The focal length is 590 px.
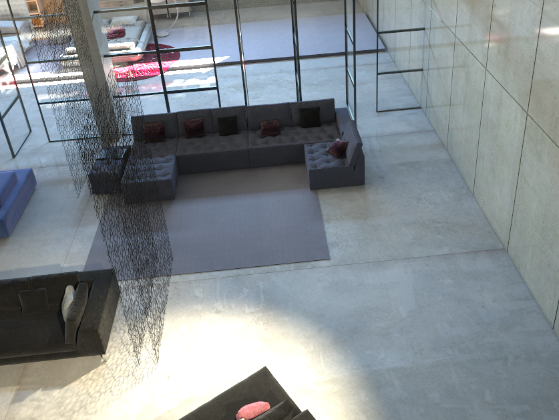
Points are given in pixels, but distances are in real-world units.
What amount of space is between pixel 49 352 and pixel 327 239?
405 centimetres

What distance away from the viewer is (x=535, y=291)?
778 centimetres

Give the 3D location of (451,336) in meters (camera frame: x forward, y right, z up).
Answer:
(7.50, 2.12, -1.53)

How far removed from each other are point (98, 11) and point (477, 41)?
6.80 meters

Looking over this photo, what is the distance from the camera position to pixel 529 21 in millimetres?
6725

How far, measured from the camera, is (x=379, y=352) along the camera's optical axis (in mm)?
7402

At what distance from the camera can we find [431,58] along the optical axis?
10929 millimetres

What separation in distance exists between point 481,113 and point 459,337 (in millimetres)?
3372

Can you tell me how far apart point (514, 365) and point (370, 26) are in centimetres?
1136

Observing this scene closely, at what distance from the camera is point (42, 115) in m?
11.8

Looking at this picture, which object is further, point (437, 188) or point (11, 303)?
point (437, 188)

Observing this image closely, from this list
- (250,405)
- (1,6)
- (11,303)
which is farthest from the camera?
(1,6)

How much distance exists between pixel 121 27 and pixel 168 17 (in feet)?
3.03

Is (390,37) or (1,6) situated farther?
(1,6)

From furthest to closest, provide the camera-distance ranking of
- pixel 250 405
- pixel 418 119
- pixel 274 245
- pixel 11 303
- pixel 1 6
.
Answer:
pixel 1 6 > pixel 418 119 > pixel 274 245 > pixel 11 303 > pixel 250 405

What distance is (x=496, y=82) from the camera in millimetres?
7990

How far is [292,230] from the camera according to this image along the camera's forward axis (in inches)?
367

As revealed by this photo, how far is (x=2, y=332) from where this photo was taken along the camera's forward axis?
7568 millimetres

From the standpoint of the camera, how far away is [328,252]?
29.1ft

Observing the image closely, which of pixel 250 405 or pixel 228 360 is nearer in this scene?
pixel 250 405

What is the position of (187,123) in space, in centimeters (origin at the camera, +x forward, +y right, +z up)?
(1086, -172, 161)

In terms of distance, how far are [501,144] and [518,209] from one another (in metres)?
0.95

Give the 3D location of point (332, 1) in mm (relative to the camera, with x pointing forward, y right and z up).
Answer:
(18419, 1727, 6780)
